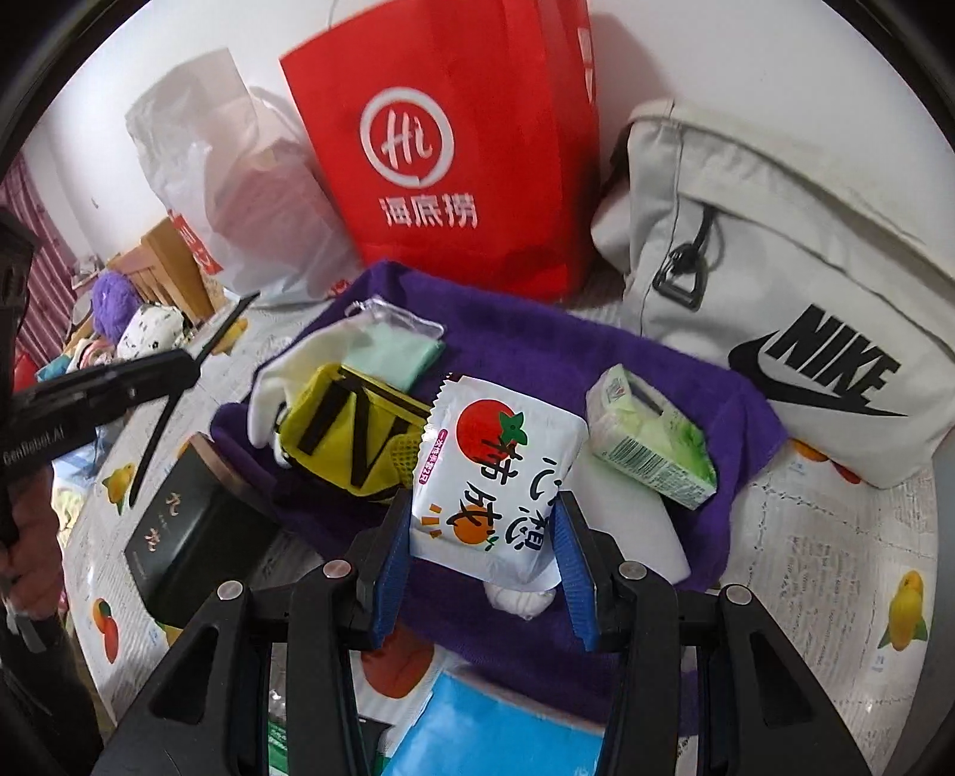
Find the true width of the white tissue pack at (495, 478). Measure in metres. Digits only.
0.045

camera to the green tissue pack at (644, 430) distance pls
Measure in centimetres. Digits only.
15.0

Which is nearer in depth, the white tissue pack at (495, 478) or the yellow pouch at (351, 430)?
white tissue pack

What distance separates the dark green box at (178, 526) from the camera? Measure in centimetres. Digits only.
15.9

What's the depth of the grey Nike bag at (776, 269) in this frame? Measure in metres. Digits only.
0.142

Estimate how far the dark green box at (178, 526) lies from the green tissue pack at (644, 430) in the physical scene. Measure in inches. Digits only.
10.5

